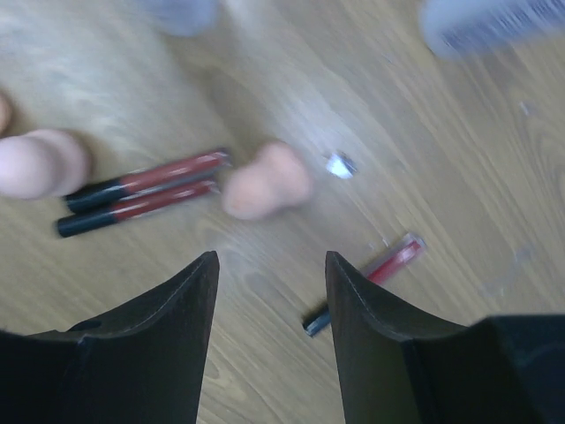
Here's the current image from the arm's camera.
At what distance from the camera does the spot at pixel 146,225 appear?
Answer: 22.9 centimeters, roughly.
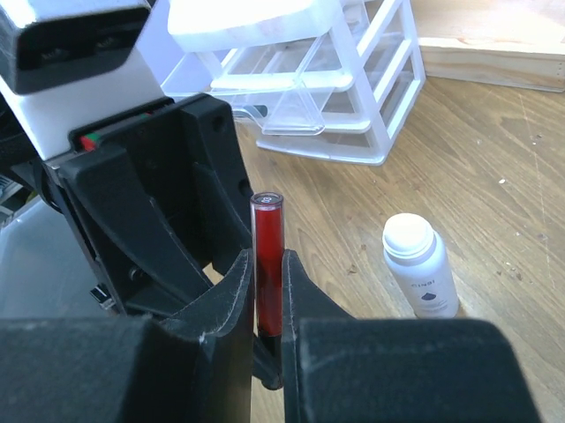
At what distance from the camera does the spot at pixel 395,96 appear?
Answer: 46.1 centimeters, roughly.
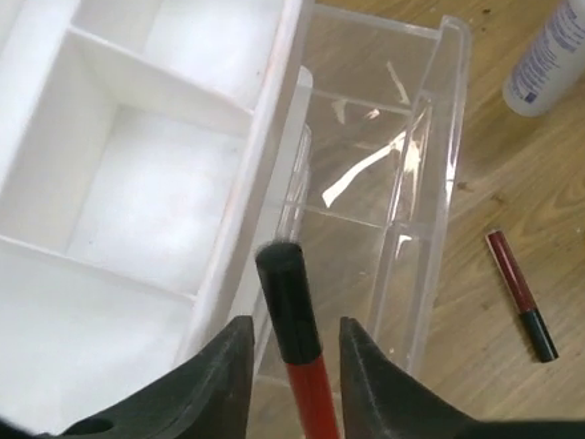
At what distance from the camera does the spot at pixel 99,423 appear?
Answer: 7.4 centimeters, roughly.
